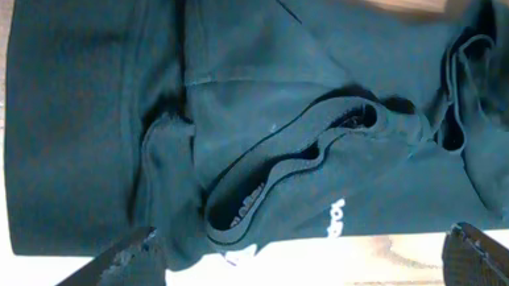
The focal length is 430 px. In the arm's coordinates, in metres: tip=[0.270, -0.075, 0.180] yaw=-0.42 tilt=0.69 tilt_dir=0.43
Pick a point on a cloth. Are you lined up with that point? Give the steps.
Cloth: at (277, 95)
Going straight down, the gripper lands at: (161, 165)
Error right in the picture ≈ 0.064 m
Error up in the picture ≈ 0.042 m
Picture right, in the arm's axes = (cos(yaw), sin(yaw)) = (cos(-0.42), sin(-0.42)) = (0.913, -0.408)
Picture up, in the arm's axes = (-sin(yaw), cos(yaw)) = (0.408, 0.913)
Move = error right × picture right + error up × picture up = 0.064 × (0.913, -0.408) + 0.042 × (0.408, 0.913) = (0.076, 0.012) m
New position = tip + move = (0.270, -0.075) + (0.076, 0.012) = (0.346, -0.063) m
Distance to move = √(0.076² + 0.012²) = 0.077 m
Lined up (within 0.02 m)? 0.077 ≥ 0.02, so no
